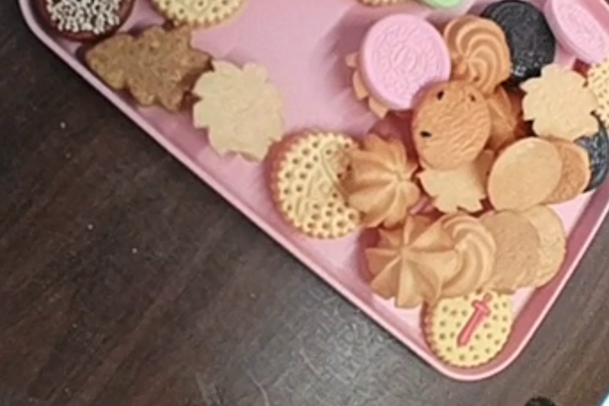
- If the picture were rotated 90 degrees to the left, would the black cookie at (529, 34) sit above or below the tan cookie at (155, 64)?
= above
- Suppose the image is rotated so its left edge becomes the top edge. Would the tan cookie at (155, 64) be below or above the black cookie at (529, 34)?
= above
